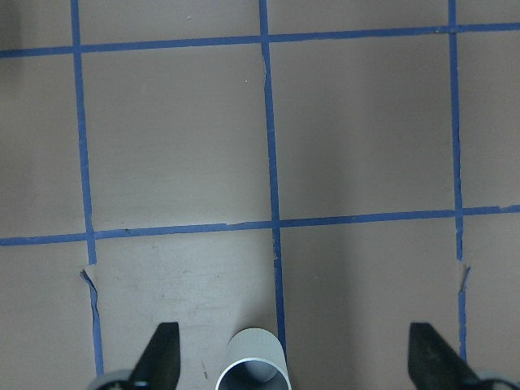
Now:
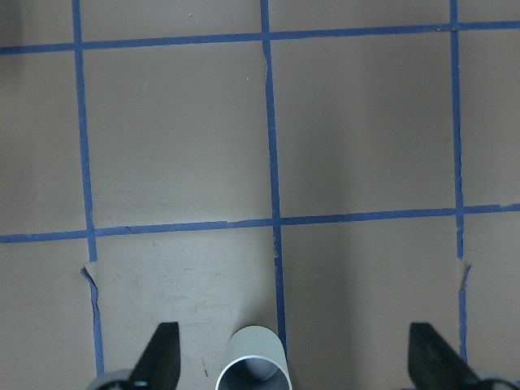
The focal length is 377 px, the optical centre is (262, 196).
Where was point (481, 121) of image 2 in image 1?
[480, 123]
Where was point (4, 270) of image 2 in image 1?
[3, 273]
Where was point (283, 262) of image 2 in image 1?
[282, 264]
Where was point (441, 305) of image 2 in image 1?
[441, 306]
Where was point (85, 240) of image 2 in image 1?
[84, 242]
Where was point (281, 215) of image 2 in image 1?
[280, 217]
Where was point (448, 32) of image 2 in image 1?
[446, 34]
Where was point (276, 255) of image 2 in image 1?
[276, 257]
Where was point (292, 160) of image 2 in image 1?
[291, 162]
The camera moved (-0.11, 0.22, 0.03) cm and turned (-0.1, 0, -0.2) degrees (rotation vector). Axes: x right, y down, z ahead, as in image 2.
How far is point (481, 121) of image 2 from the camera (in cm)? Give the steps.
Match in image 1: (480, 123)
Lens distortion: small
Without the rotation = (480, 123) rotated by (0.1, 0, 0.2) degrees = (480, 123)
Shift in y = 123 - 121 = 2 px, too small to triangulate
Estimated depth ~ 48.6 cm
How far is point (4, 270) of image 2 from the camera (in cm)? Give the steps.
Match in image 1: (3, 273)
Lens distortion: small
Without the rotation = (3, 273) rotated by (0.1, 0, 0.2) degrees = (3, 271)
Shift in x = 3 - 4 = -1 px, too small to triangulate
Estimated depth ~ 48.4 cm
